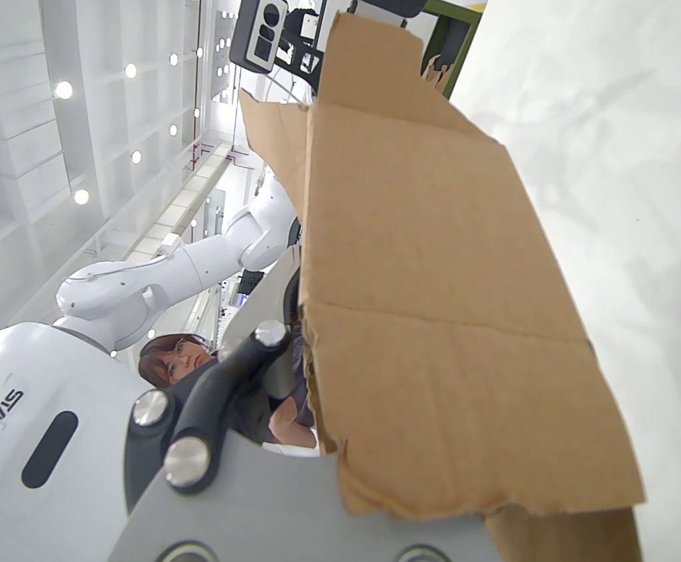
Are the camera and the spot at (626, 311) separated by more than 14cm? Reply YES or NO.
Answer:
YES.
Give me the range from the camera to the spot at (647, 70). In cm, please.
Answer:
About 22.1cm.
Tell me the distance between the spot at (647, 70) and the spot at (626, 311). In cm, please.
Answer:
About 19.2cm.
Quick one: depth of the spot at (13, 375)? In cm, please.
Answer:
About 28.1cm.
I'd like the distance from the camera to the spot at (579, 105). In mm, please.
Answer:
About 281mm.
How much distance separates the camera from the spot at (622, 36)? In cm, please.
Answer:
About 23.7cm.
